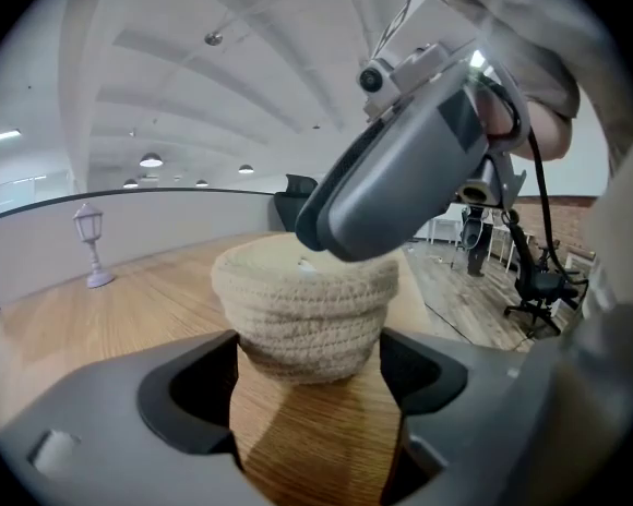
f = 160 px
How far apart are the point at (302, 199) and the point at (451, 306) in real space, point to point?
Around 1843 millimetres.
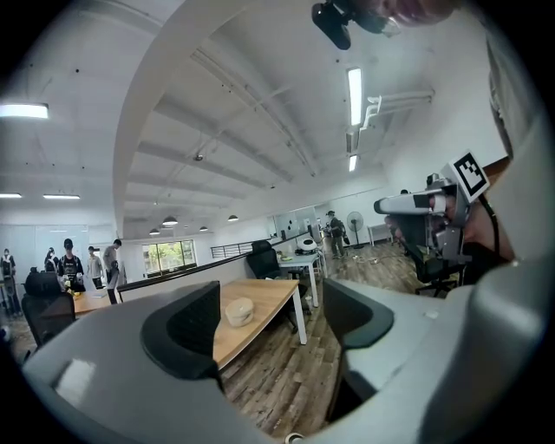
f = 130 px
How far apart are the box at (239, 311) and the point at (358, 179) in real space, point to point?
Around 6265 millimetres.
